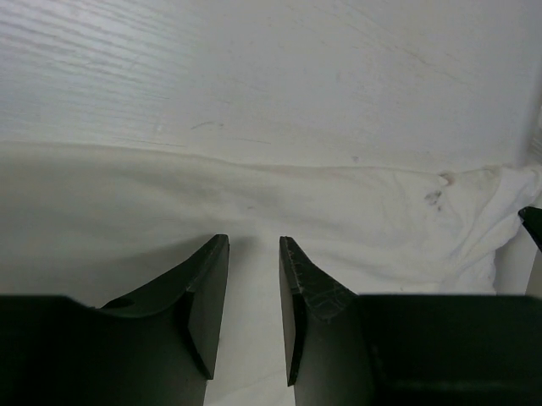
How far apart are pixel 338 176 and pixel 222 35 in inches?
4.27

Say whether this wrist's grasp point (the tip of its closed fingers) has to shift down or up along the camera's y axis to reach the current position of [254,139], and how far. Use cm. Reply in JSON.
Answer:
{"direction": "up", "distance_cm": 5.0}

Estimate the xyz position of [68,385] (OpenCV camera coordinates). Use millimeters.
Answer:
(-22, 20, 36)

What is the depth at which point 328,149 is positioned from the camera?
0.668ft

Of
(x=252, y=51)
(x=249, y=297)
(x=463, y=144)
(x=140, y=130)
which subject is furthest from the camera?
(x=463, y=144)

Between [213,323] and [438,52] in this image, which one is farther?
[438,52]

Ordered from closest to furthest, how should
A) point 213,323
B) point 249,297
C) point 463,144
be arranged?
point 213,323
point 249,297
point 463,144

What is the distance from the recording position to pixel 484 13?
0.956ft

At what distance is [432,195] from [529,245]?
42.3 cm

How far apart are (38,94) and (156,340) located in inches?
4.01

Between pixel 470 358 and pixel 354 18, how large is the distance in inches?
8.22

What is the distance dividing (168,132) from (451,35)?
25.2 centimetres

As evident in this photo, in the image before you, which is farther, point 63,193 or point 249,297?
point 249,297

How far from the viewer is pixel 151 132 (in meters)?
0.137

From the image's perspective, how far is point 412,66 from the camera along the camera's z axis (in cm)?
24.0

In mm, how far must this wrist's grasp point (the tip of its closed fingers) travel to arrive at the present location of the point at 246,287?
45

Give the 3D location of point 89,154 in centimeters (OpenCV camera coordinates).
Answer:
(-6.6, -2.0, 12.4)

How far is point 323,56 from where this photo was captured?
0.186 m

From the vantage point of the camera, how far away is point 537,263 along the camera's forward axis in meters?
0.607

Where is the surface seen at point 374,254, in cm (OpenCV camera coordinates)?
(8.4, 3.7, 25.3)

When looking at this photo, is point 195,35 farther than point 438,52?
No

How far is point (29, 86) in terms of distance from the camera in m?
0.109

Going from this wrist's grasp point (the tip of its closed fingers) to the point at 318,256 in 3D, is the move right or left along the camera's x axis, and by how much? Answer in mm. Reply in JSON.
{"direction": "right", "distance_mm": 40}

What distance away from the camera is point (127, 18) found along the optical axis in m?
0.123

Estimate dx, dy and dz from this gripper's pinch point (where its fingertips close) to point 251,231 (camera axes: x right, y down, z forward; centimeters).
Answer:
(-0.2, -0.3, 2.7)

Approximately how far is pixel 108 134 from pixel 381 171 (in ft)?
0.609

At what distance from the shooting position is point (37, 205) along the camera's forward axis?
117 mm
